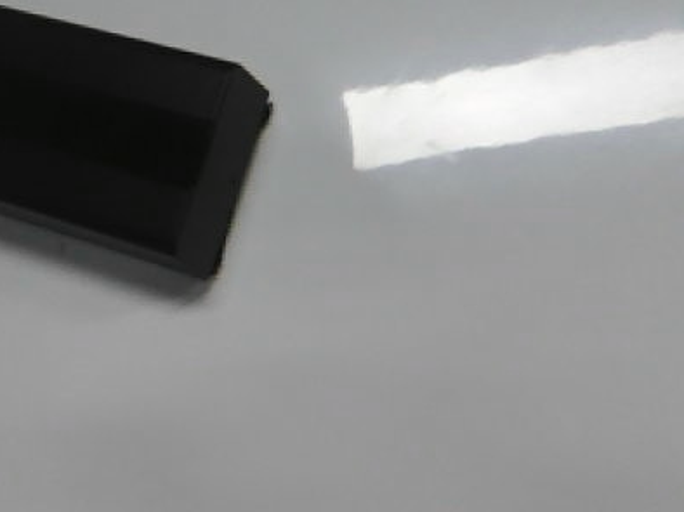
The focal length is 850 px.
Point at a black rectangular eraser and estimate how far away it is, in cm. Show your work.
Position in the image: (108, 137)
Endpoints: (4, 210), (66, 23)
Span in pixels = sqrt((66 - 4)**2 + (210 - 23)**2) = 197 px
Actual span ~ 5.2 cm
Distance = focal length * actual span / span in pixels = 850 * 5.2 / 197 = 22.4 cm
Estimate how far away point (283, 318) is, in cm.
23.3
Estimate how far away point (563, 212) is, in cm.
21.7
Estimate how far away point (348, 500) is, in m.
0.224
